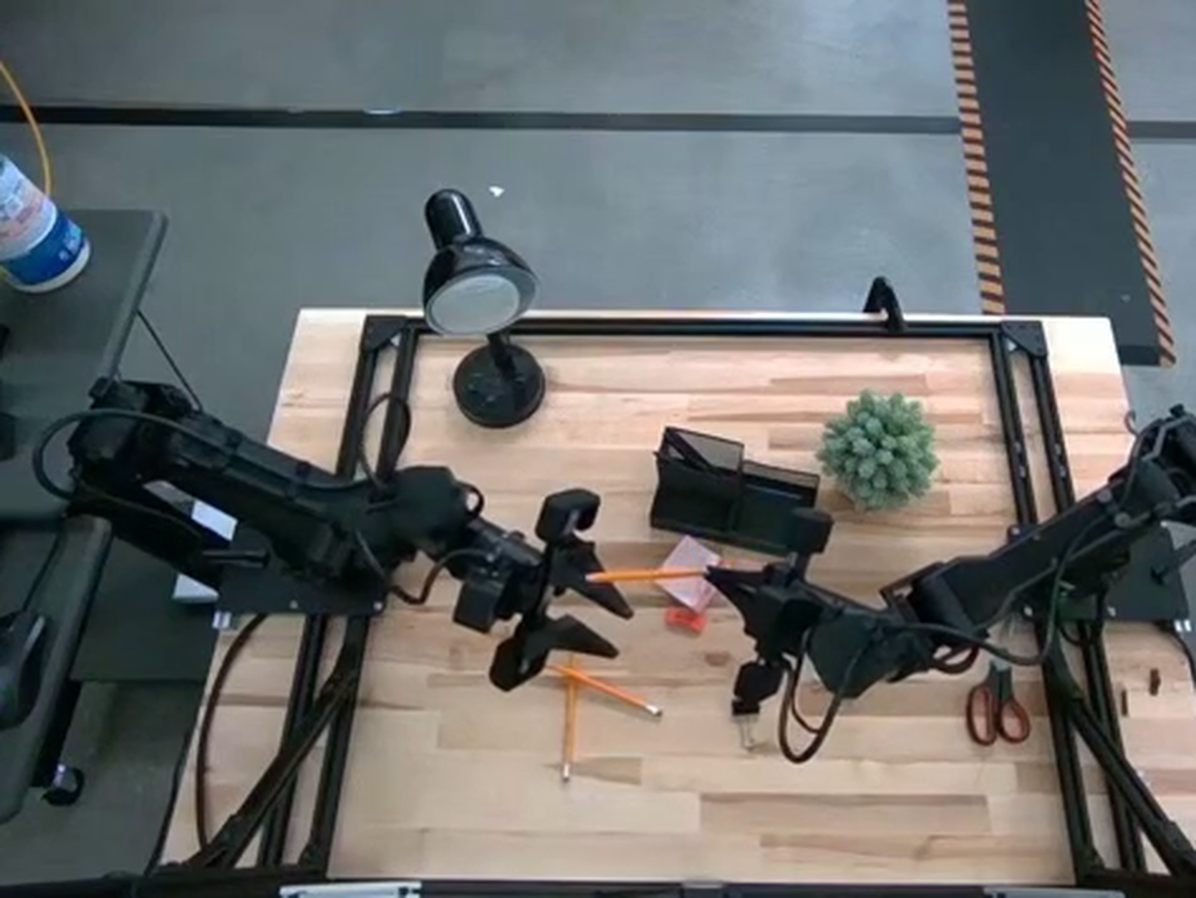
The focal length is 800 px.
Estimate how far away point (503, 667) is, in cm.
70.1
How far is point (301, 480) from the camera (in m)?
0.712
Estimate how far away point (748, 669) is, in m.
0.741
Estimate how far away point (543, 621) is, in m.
0.717
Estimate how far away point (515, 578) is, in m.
0.689
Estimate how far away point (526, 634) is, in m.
0.700
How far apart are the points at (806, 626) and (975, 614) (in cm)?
14.1
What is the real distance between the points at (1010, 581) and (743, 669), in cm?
24.8
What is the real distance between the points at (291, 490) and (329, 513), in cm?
3.7
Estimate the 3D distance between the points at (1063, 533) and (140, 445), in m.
0.796
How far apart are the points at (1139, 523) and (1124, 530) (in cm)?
1.2
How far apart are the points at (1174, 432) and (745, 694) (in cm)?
44.0
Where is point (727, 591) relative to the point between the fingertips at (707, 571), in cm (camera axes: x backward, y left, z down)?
2.3, -1.9, 1.6
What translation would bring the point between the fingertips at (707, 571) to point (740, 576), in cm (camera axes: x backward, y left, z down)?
2.9, -3.1, 0.1
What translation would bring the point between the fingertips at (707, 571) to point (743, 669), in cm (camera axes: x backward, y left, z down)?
5.8, -3.1, 8.2
